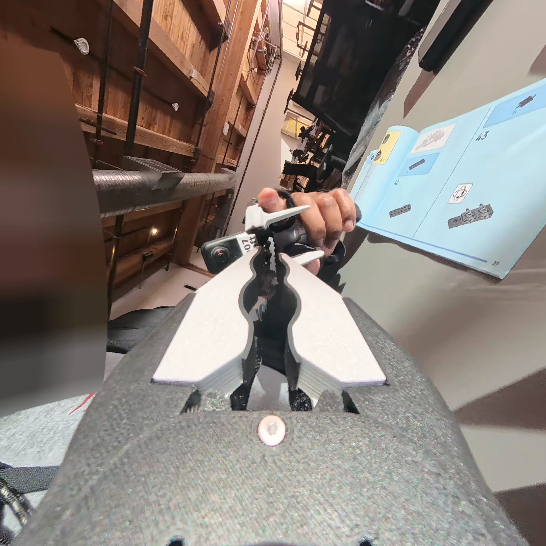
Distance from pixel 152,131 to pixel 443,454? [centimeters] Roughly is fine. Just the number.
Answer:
468
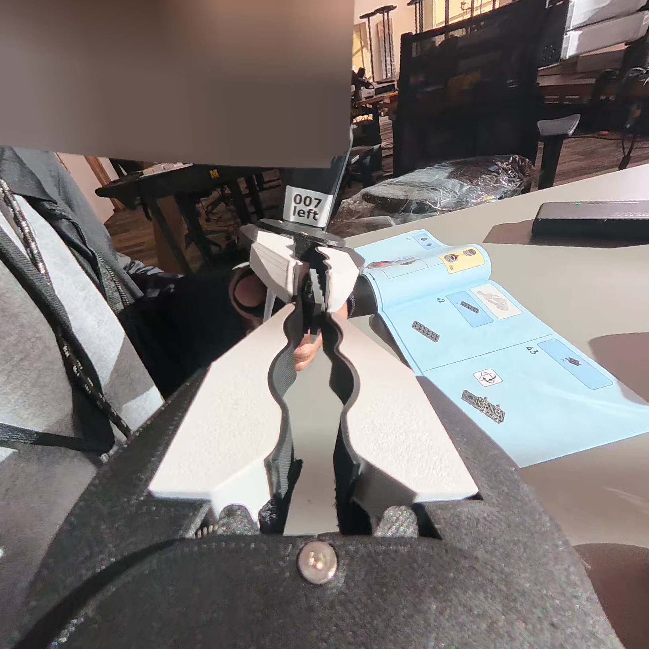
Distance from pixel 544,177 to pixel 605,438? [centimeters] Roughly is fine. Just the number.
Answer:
107
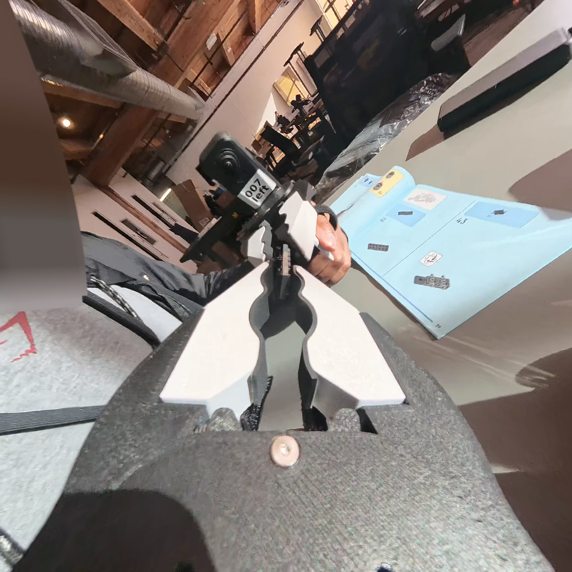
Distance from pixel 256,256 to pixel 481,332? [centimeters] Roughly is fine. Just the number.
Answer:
17
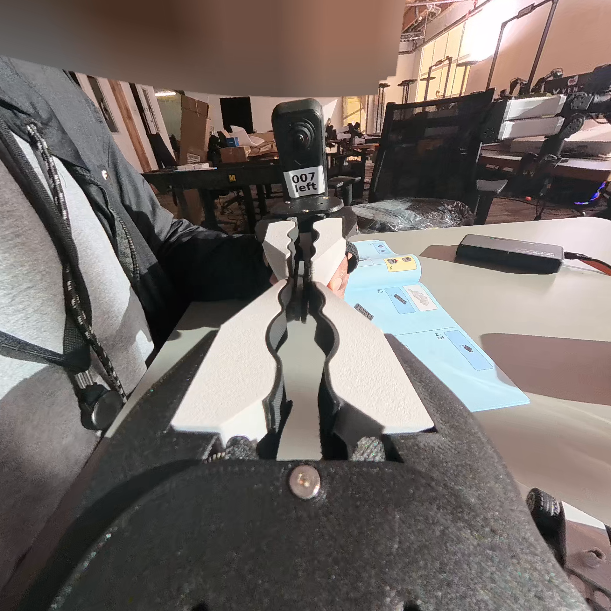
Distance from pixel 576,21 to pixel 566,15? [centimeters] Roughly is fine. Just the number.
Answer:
22
